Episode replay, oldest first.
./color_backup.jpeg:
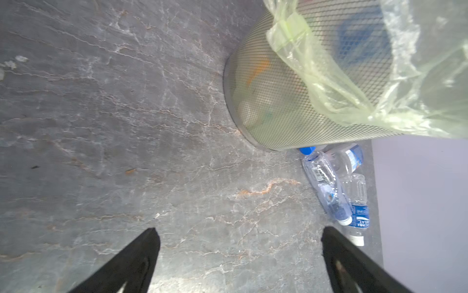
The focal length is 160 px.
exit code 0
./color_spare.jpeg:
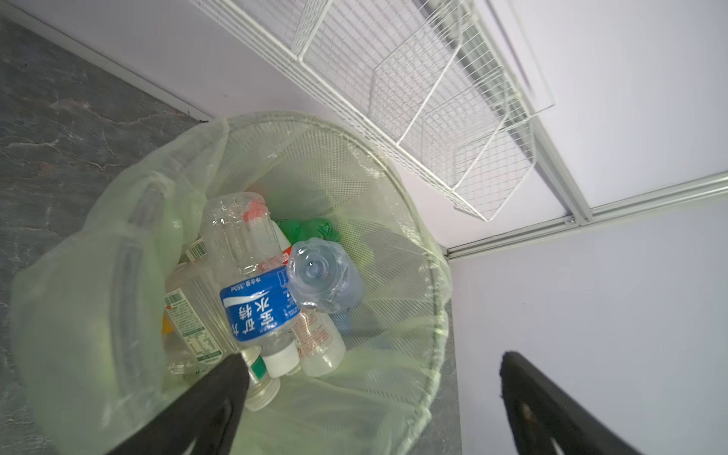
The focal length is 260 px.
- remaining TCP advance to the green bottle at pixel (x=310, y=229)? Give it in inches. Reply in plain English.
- 9.0 in in the pointing direction.
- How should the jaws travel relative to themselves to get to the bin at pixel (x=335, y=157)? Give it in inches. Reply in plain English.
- The move is 1.2 in to the left, 1.0 in up and 8.0 in forward.
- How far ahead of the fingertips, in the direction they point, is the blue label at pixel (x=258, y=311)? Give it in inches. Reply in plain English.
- Around 4.2 in forward.
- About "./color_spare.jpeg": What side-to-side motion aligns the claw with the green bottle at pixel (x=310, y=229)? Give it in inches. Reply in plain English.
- I'd say 2.8 in to the left.
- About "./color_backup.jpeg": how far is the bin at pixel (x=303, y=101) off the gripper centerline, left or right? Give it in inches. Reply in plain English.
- It's 3.2 in to the right.
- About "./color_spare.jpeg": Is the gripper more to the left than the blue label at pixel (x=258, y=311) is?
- no
